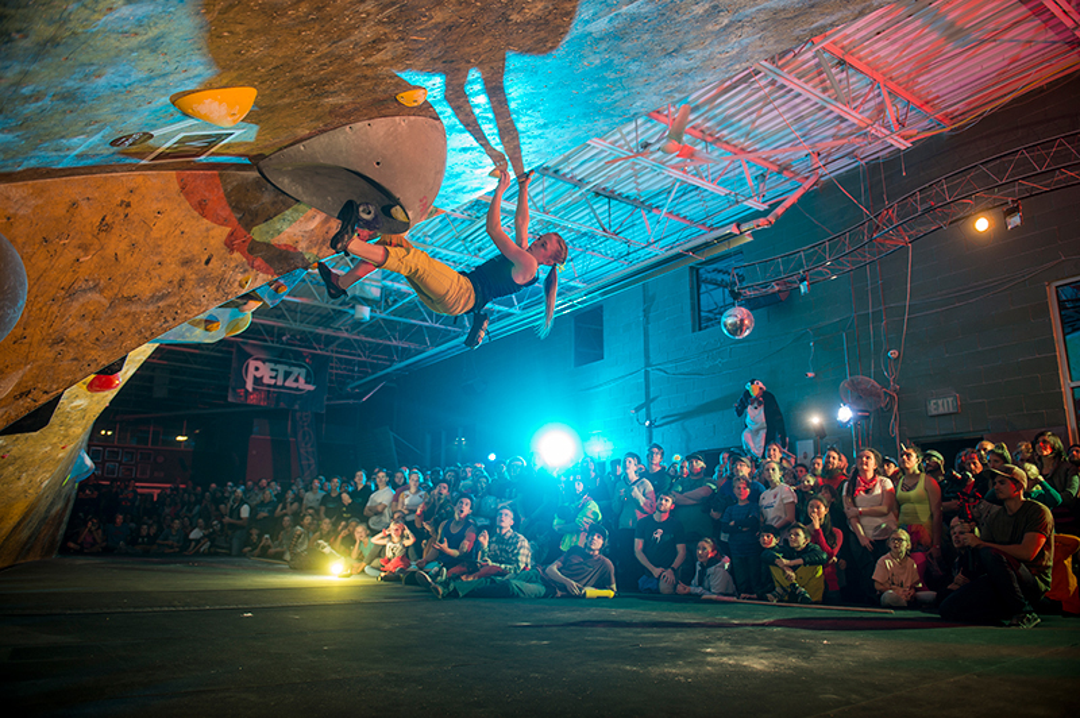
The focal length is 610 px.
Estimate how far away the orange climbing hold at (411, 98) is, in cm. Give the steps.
Edge pixels: (397, 101), (427, 90)
Actual span ~ 14.1 cm
Span in the image = sqrt((427 - 397)**2 + (101 - 90)**2) = 32 px
Distance = focal length * actual span / span in the image = 610 * 14.1 / 32 = 268.8 cm
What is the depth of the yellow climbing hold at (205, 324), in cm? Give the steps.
Edge pixels: (185, 324), (217, 316)
Actual span ~ 23.7 cm
Span in the image = sqrt((217 - 185)**2 + (324 - 316)**2) = 33 px
Distance = focal length * actual span / span in the image = 610 * 23.7 / 33 = 438.1 cm
